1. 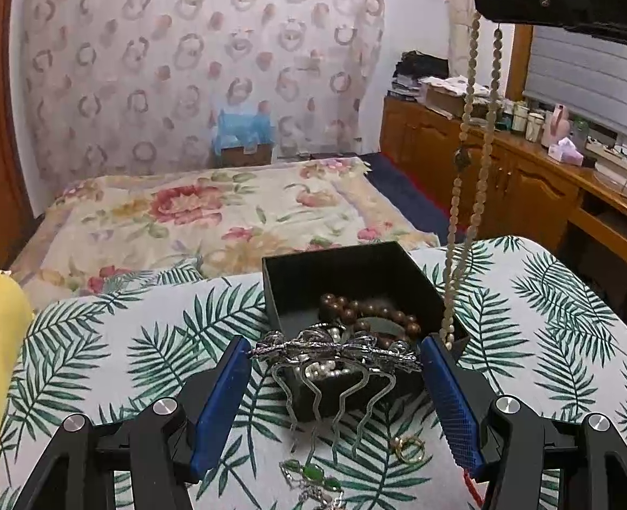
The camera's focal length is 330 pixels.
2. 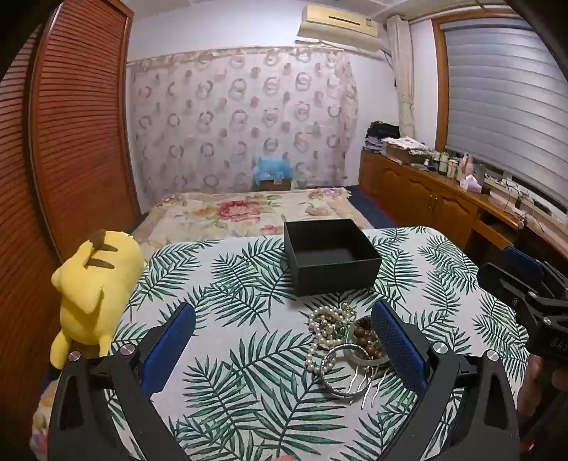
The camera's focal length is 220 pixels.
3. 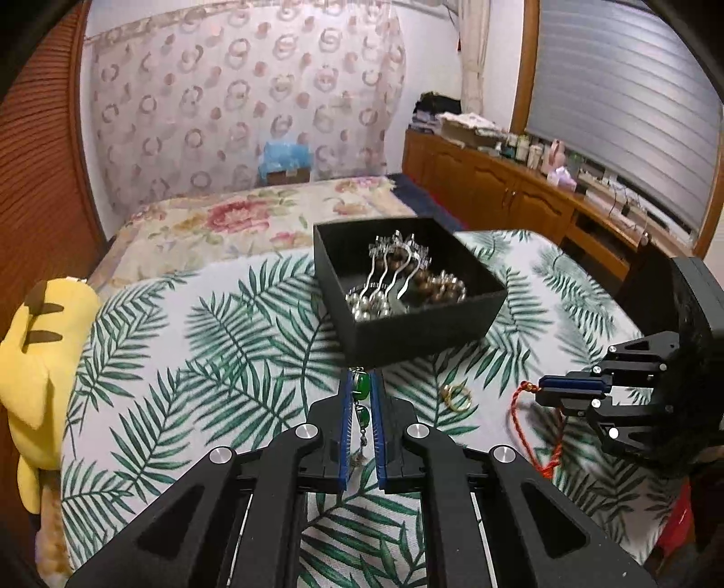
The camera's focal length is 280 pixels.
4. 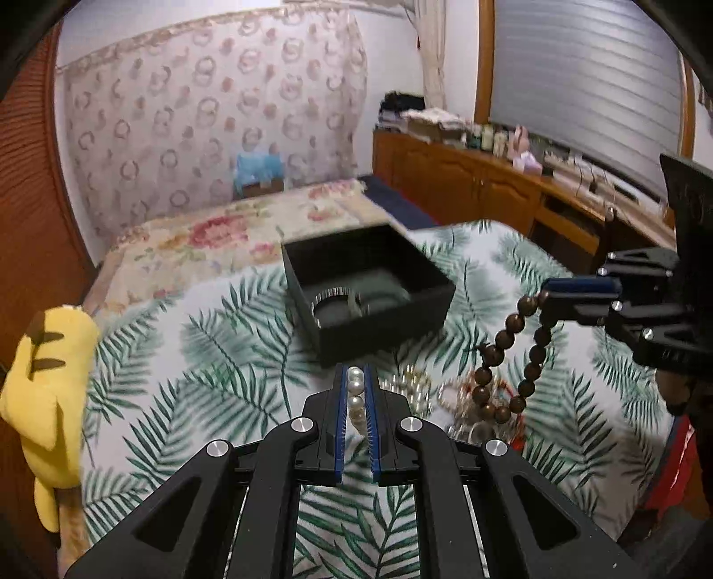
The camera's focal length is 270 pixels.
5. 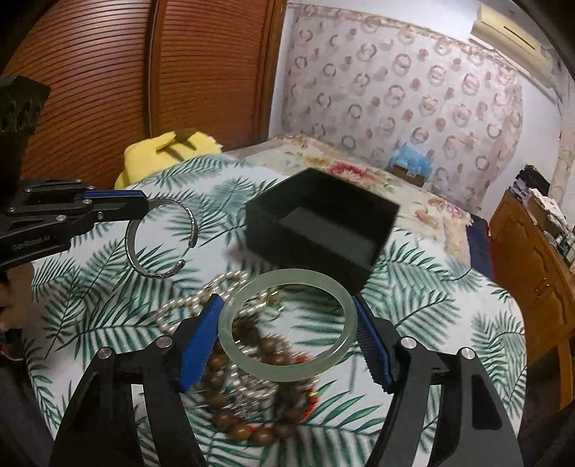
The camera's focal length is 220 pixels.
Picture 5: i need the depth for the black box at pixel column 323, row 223 282 mm
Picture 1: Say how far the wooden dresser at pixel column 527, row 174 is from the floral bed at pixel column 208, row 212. 1294 mm
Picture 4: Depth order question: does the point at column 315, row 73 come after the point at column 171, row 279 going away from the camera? Yes
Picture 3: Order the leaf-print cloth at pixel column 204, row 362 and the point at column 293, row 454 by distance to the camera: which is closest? The point at column 293, row 454
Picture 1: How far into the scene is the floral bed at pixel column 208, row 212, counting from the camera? 1043 mm
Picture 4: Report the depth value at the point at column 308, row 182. 1992 mm
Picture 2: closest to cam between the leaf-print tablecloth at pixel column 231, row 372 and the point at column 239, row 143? The leaf-print tablecloth at pixel column 231, row 372
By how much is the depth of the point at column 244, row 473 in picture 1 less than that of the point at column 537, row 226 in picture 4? 951 mm
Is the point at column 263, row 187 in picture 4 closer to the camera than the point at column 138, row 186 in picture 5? No
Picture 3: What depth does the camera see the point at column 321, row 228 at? 245 mm
